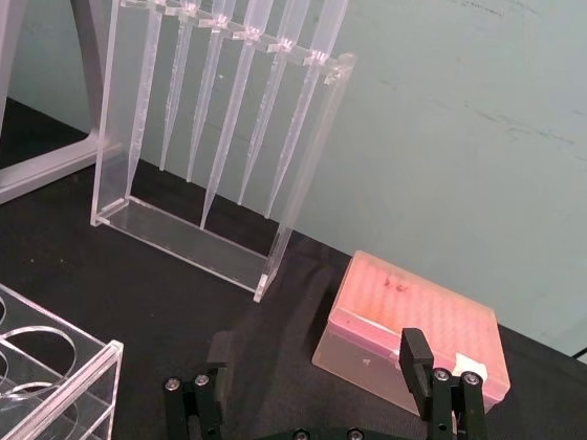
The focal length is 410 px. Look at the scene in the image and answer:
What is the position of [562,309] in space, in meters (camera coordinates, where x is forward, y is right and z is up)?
(0.700, 0.452, -0.151)

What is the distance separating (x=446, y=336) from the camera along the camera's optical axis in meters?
0.277

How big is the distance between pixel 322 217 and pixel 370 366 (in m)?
0.492

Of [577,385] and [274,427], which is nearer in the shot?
[274,427]

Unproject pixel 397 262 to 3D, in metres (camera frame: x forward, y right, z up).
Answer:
(0.749, 0.187, -0.076)

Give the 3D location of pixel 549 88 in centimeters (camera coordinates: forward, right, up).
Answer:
(56.3, 35.2, 18.1)

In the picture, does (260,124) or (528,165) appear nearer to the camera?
(260,124)

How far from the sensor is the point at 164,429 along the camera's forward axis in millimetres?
223

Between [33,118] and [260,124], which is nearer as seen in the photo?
[260,124]

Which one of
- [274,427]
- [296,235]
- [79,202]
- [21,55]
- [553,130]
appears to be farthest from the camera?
[21,55]

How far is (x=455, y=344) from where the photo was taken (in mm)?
273

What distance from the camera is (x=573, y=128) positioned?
576 millimetres

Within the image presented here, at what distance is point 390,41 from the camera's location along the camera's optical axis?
1.945ft

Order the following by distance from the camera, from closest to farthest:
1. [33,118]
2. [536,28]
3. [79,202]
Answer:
[79,202]
[33,118]
[536,28]

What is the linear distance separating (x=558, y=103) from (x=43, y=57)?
904mm

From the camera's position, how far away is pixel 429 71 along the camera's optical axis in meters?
0.597

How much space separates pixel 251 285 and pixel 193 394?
193 mm

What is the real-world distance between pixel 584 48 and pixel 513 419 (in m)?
0.485

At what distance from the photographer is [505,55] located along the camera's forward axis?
0.560 metres

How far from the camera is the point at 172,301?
0.297m

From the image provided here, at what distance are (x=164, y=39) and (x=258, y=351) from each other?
0.605m

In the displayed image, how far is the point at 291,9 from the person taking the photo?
24.8 centimetres

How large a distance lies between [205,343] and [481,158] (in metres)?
0.525
